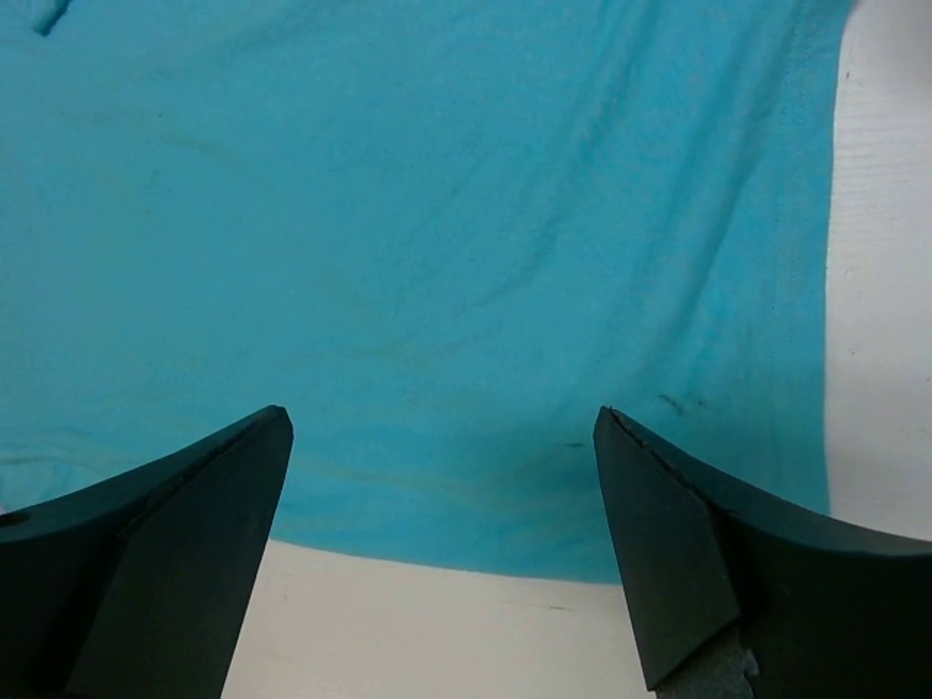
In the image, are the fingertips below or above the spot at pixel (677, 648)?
above
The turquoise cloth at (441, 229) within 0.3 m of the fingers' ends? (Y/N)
Y
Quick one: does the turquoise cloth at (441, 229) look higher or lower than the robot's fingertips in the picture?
higher
